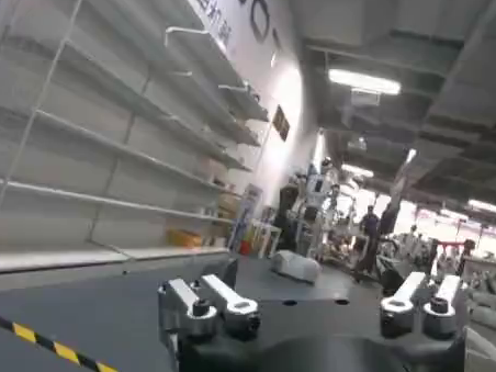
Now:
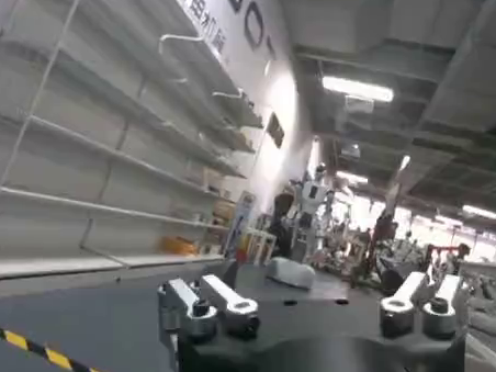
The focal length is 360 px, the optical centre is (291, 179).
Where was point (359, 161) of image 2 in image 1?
[365, 155]
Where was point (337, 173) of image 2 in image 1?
[342, 167]
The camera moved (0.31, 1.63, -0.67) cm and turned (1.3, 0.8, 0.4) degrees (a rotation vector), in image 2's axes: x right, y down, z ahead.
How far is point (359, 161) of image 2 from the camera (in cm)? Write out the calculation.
Match in image 1: (365, 155)
Lens distortion: small
Without the rotation = (365, 155) rotated by (-1.3, -0.8, -0.4) degrees = (360, 163)
Disparity in y = 163 − 161 = 2 px, too small to triangulate
Depth by eye ≈ 599.3 cm
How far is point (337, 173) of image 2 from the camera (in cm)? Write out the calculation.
Match in image 1: (342, 167)
Lens distortion: small
Without the rotation = (342, 167) rotated by (-1.3, -0.8, -0.4) degrees = (337, 175)
Disparity in y = 175 − 173 = 2 px, too small to triangulate
Depth by eye ≈ 605.9 cm
